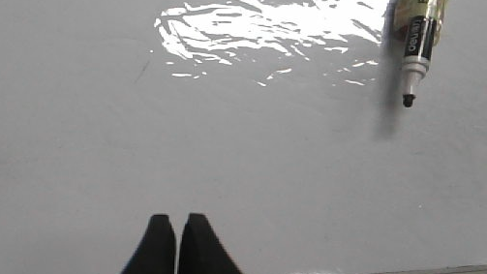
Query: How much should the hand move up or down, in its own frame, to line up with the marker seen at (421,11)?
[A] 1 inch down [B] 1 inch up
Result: B
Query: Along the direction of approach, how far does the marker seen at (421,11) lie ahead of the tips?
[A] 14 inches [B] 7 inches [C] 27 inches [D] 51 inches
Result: B
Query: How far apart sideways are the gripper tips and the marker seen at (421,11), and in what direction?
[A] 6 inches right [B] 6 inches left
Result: A
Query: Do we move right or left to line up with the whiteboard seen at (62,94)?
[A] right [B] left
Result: B
